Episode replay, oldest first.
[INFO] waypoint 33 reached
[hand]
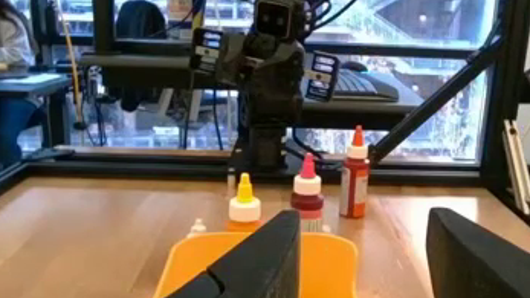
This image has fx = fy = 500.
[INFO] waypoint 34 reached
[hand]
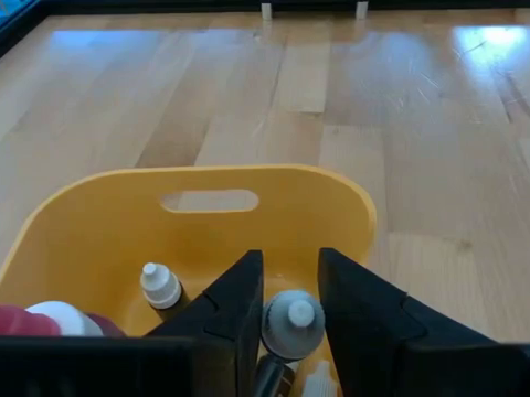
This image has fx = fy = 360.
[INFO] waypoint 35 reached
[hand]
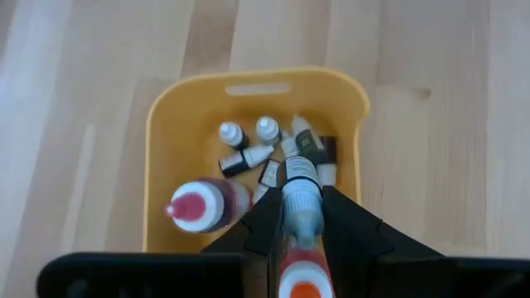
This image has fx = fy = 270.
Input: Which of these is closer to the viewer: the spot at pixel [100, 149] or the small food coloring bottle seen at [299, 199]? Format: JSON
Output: {"answer": "small food coloring bottle seen at [299, 199]"}
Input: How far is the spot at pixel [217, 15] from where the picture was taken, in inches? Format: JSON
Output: {"answer_in": 10.4}
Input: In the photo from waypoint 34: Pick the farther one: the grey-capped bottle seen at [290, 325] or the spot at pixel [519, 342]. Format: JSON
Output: {"answer": "spot at pixel [519, 342]"}
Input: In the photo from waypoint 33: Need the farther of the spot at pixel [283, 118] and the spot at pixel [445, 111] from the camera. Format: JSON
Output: {"answer": "spot at pixel [445, 111]"}
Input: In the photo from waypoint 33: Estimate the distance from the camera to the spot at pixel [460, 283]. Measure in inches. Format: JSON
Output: {"answer_in": 3.4}
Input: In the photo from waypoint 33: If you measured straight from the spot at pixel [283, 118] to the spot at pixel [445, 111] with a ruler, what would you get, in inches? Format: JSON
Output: {"answer_in": 18.5}
